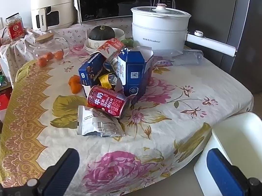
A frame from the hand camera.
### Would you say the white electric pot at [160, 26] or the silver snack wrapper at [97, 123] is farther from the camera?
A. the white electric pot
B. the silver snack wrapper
A

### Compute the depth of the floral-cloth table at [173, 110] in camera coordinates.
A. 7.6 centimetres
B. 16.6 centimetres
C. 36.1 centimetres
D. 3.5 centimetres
C

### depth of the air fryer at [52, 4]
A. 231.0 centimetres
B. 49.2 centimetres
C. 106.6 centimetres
B

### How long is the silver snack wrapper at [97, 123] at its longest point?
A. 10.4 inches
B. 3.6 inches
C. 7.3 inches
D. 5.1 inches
B

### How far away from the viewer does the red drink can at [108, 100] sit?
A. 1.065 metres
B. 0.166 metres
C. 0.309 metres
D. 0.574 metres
C

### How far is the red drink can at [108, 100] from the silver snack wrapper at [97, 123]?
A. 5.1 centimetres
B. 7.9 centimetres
A

